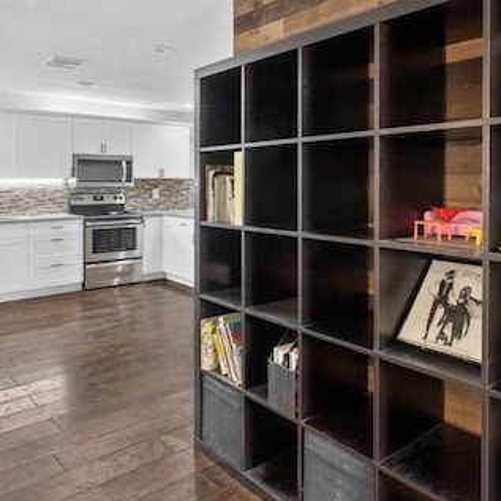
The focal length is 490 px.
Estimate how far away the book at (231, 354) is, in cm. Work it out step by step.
Edges: (236, 312), (235, 385)
Real size ≈ 34.5 cm
Size in the image = √((236 − 235)² + (385 − 312)²) = 73 px
Depth = focal length × real size / size in the image = 490 × 34.5 / 73 = 231.6 cm
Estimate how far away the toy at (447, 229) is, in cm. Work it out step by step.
Edges: (413, 223), (482, 228)
Real size ≈ 23.1 cm
Size in the image = √((482 − 413)² + (228 − 223)²) = 69 px
Depth = focal length × real size / size in the image = 490 × 23.1 / 69 = 164.0 cm
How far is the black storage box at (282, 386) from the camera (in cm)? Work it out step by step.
Edges: (268, 361), (295, 416)
Real size ≈ 25.2 cm
Size in the image = √((295 − 268)² + (416 − 361)²) = 61 px
Depth = focal length × real size / size in the image = 490 × 25.2 / 61 = 202.4 cm
